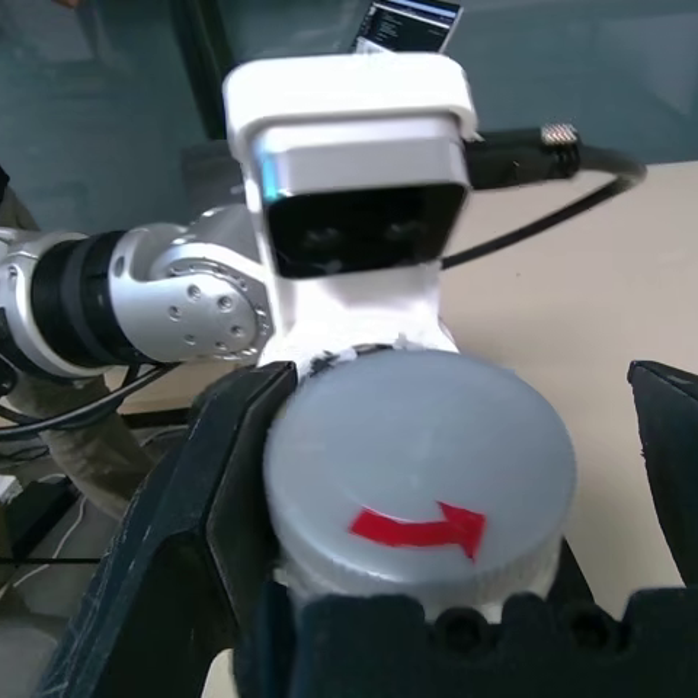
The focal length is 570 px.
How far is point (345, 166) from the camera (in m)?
0.117
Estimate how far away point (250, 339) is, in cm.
21.4
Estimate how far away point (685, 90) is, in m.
1.054
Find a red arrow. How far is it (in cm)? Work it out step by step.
Pixel: (415, 528)
Endpoints: (358, 515), (483, 535)
Size in the image = √((483 − 358)² + (535 − 515)²) = 127 px
Real size ≈ 2.0 cm
Distance from the camera = focal length × real size ÷ size in the image = 570 × 2.0 ÷ 127 = 9.0 cm
